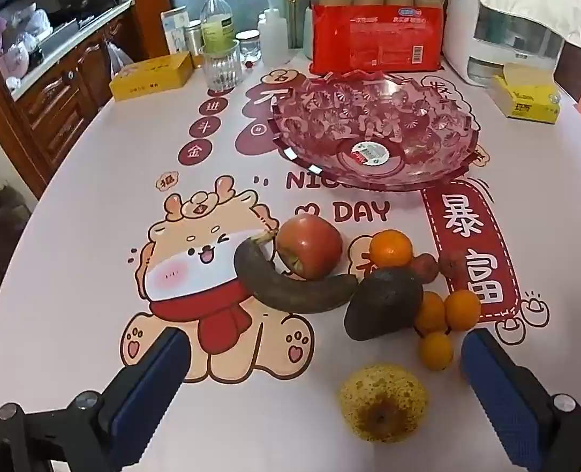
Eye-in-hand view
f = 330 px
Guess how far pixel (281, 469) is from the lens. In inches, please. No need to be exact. Its depth is about 9 in.
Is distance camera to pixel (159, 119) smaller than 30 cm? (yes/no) no
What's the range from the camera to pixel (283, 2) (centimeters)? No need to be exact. Roughly 66 cm.
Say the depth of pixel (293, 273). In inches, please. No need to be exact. Depth: 14 in.
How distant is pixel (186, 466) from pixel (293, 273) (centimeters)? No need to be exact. Around 23 cm, point to point.
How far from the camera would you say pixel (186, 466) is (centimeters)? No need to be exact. The depth is 24 cm.
